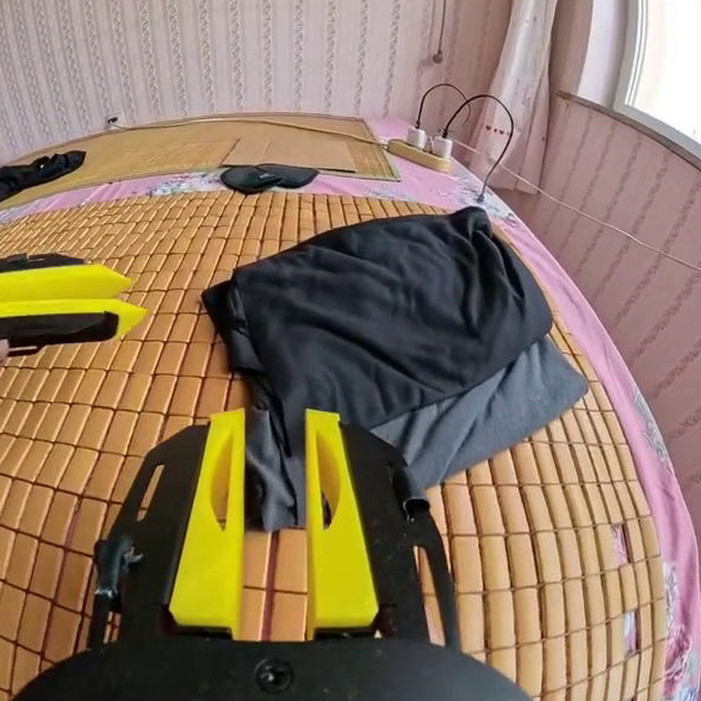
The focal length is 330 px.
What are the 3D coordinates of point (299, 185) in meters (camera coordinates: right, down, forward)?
(-0.107, -0.411, 0.783)

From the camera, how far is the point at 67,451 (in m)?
0.241

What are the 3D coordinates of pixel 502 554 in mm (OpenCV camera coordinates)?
(149, 174, 256)

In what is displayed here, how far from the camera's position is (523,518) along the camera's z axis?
0.937 ft

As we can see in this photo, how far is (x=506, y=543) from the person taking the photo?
0.875ft

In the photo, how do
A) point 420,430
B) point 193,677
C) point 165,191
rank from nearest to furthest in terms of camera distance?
point 193,677 → point 420,430 → point 165,191

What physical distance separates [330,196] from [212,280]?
0.419 m

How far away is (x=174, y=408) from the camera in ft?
0.992

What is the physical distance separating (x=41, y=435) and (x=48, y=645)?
0.221m

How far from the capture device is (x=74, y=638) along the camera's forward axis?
129 mm

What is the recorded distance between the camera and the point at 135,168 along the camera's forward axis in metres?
0.895

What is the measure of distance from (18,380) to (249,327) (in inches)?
12.61

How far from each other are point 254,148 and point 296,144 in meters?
0.157

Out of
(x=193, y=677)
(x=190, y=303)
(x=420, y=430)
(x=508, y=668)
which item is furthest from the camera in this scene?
(x=190, y=303)

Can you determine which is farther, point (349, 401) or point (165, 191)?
point (165, 191)

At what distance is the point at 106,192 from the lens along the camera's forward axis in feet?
2.441

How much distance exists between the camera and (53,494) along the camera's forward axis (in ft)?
0.679

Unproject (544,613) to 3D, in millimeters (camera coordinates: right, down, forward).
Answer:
(194, 220, 220)

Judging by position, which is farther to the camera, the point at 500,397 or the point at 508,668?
the point at 500,397

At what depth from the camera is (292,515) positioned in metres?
0.246

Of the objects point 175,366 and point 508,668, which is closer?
point 508,668

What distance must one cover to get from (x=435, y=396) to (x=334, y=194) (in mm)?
601

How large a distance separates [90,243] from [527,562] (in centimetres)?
85.7
